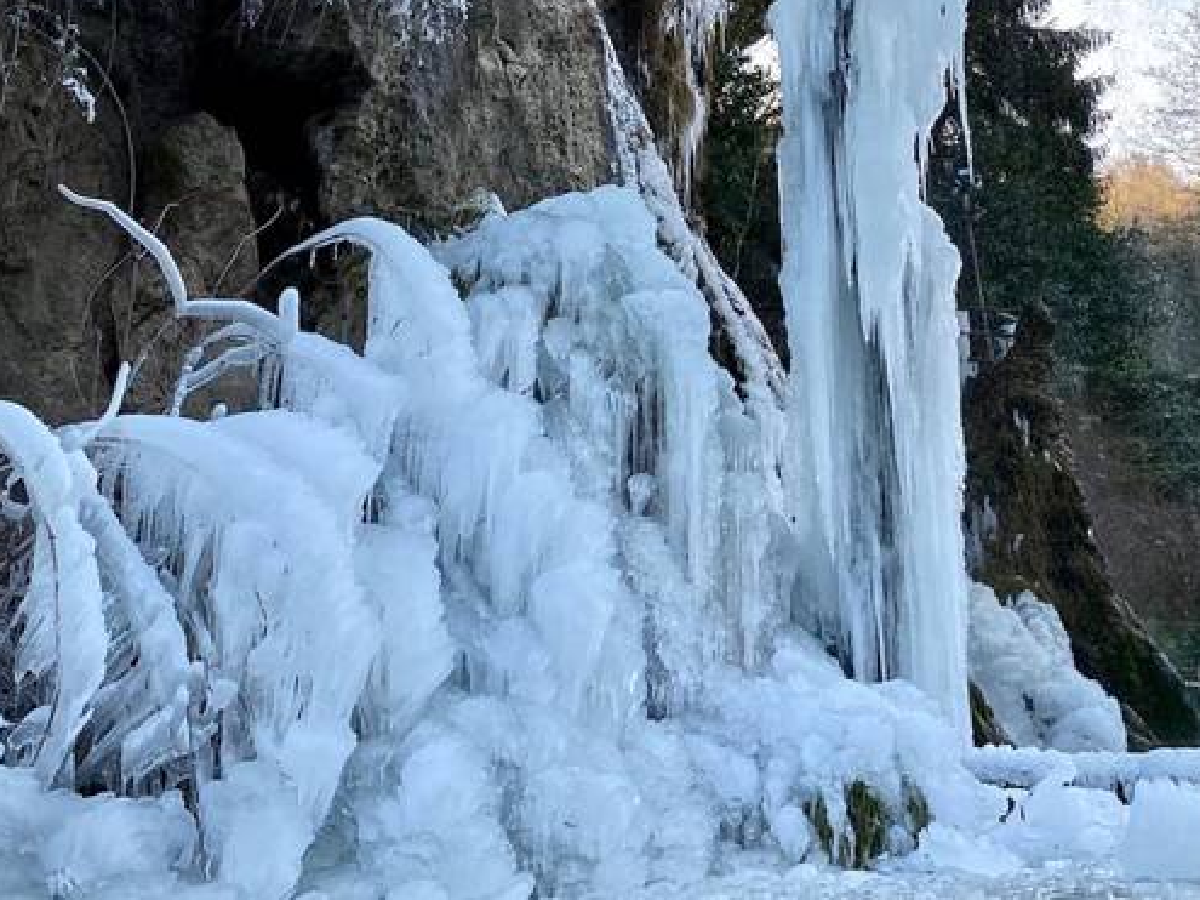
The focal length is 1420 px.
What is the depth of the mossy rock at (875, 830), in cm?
425.0
